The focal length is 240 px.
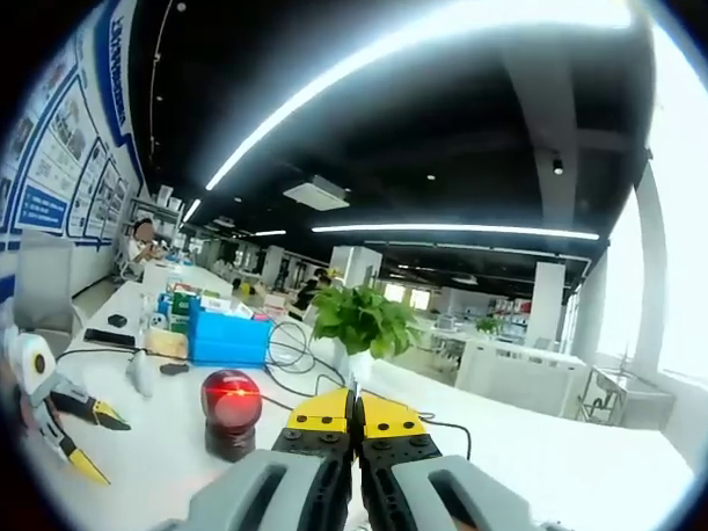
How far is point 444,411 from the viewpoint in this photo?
59.1cm

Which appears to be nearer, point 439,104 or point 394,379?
point 394,379

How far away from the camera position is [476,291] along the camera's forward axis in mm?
4679

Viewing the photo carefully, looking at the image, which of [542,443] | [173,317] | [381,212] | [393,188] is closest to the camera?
[542,443]

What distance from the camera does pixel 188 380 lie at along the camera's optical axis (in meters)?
0.41

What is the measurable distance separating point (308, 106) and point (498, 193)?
8.127 ft

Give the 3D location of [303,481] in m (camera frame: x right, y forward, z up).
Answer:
(-0.014, 0.042, -0.053)

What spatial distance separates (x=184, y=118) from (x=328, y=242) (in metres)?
3.88

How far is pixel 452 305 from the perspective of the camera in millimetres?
4759

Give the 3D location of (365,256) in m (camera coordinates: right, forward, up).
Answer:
(0.237, 5.012, 0.177)

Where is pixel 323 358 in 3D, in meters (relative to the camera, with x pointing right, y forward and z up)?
(-0.118, 0.887, -0.355)

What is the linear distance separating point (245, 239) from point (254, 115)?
360.5 cm

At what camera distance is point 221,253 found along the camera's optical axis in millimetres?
5474

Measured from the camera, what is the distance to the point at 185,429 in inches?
10.10

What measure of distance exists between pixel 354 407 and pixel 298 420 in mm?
27

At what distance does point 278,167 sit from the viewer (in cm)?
360.2

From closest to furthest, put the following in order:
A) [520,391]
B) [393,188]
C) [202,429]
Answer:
[202,429]
[520,391]
[393,188]

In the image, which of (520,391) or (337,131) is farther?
(337,131)

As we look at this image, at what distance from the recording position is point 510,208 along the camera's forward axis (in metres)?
2.83

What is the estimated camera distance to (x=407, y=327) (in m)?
0.73

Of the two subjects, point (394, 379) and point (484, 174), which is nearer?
point (394, 379)

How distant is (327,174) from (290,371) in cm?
333.3

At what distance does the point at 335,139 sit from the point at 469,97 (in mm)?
1640
